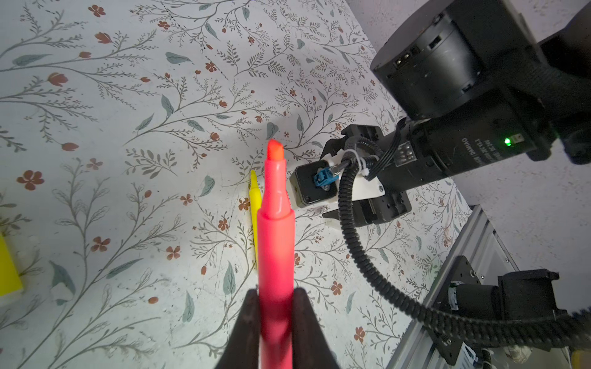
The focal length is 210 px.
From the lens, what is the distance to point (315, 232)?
0.300m

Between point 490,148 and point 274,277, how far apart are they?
0.176 meters

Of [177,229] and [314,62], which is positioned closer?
[177,229]

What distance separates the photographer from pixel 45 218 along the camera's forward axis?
0.595 ft

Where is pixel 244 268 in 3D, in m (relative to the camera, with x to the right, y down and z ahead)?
(-0.040, 0.094, 0.242)

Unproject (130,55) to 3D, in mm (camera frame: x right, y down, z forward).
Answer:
(-186, -151, 262)

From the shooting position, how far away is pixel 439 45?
0.401ft

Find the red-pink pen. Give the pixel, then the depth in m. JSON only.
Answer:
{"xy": [276, 223], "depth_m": 0.076}

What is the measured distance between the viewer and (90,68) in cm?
23.6

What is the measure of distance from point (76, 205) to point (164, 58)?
7.95 inches

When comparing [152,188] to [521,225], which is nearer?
[152,188]

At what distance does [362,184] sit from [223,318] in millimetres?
191

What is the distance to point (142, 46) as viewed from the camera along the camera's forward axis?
0.273 meters

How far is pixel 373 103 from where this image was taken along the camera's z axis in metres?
0.484

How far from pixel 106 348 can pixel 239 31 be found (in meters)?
0.429

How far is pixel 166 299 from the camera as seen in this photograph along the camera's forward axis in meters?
0.202

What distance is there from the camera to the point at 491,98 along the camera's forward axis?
0.138 metres

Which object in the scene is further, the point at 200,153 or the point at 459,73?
the point at 200,153
